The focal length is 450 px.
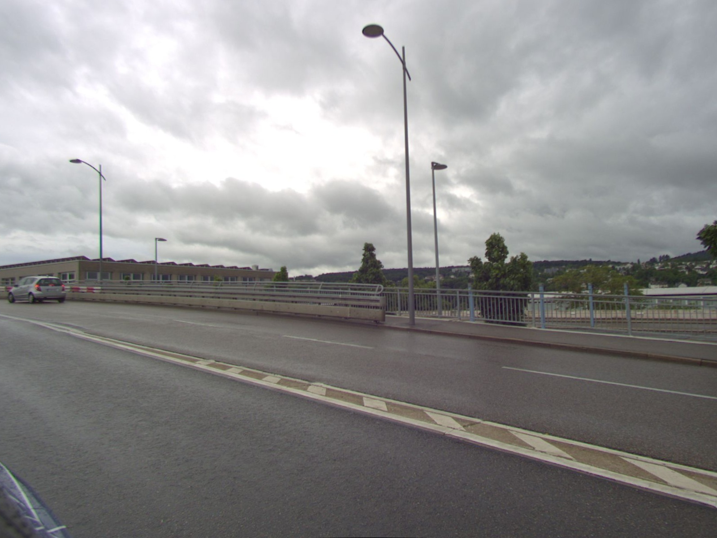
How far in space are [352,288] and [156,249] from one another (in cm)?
2163

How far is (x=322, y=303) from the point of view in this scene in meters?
15.7

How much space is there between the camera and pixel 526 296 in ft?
47.7

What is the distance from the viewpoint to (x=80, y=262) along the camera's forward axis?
6218 centimetres

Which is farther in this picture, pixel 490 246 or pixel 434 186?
pixel 434 186

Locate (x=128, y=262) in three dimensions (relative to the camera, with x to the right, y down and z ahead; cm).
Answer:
(-3540, -97, 7034)

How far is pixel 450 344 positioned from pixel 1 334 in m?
12.0

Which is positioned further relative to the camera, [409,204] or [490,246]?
[490,246]

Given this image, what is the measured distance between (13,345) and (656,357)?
13724 millimetres

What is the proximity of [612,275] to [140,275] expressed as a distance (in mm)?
68492

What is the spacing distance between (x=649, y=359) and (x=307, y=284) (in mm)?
11042

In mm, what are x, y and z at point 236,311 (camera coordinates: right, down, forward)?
(-5163, 1752, 19214)

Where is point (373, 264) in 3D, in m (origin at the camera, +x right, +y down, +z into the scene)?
(0.66, -0.19, 18.25)

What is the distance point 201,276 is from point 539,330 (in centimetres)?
7541

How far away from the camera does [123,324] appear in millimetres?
14521

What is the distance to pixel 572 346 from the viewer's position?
9835 mm

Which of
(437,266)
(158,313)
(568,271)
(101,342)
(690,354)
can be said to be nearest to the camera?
(690,354)

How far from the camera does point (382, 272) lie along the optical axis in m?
18.1

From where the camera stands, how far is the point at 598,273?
2263 inches

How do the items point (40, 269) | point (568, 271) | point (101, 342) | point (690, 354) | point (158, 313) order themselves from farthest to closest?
point (40, 269) > point (568, 271) > point (158, 313) > point (101, 342) > point (690, 354)

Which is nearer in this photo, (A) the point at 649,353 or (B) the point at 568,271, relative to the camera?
(A) the point at 649,353

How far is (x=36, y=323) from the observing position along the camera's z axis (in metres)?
14.9

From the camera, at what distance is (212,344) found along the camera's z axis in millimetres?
10177
